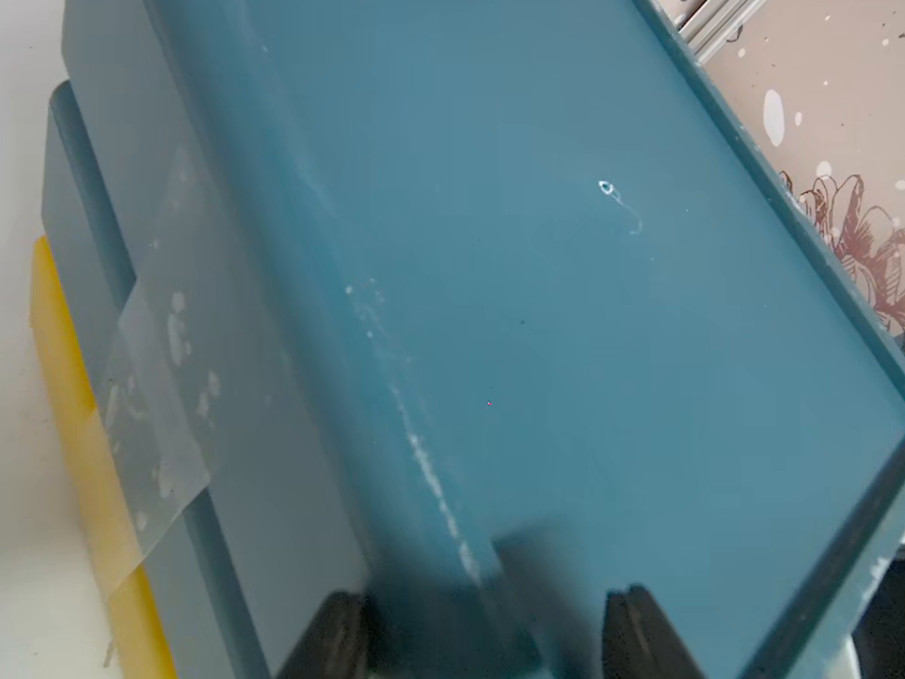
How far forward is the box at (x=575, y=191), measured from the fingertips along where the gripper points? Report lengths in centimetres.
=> Approximately 8.8cm
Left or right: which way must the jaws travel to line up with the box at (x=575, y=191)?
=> Right
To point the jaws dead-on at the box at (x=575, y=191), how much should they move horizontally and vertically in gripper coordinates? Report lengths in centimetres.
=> Right 2.2cm, then up 2.9cm
